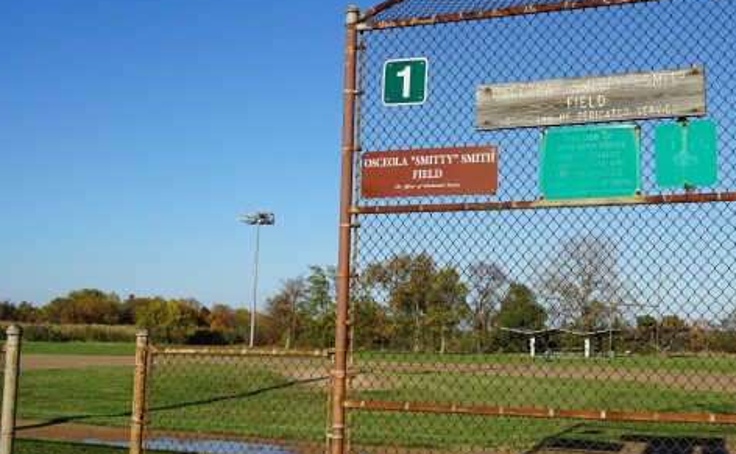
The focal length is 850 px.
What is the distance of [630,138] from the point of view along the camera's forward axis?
16.8 ft

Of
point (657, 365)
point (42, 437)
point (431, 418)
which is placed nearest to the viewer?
point (657, 365)

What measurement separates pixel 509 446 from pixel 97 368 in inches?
856

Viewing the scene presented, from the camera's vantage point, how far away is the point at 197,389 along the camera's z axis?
74.9 feet

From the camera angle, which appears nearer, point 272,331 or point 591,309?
point 591,309

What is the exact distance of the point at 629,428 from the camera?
52.1 feet

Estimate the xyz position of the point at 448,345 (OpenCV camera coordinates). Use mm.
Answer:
(767, 1119, 7997)

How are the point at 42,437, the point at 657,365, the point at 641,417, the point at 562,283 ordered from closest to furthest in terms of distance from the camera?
the point at 641,417 → the point at 562,283 → the point at 657,365 → the point at 42,437

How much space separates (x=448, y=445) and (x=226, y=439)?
3342 mm

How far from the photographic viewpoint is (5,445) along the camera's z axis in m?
5.53

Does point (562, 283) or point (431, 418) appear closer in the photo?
point (562, 283)

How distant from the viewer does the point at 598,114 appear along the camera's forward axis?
5.24 metres

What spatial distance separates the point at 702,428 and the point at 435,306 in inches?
396

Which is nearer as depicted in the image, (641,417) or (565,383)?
(641,417)

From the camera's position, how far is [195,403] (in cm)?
1874

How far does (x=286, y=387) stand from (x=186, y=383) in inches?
163

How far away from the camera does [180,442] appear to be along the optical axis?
12719mm

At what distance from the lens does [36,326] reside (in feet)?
220

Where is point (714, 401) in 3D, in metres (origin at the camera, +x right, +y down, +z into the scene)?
(9.51, 4.80, 22.57)

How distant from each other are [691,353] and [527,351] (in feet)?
4.83

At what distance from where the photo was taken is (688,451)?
12.9 meters

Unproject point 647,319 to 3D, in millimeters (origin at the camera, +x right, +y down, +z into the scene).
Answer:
(2019, 665, 5978)

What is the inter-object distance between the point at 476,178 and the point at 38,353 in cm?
4516
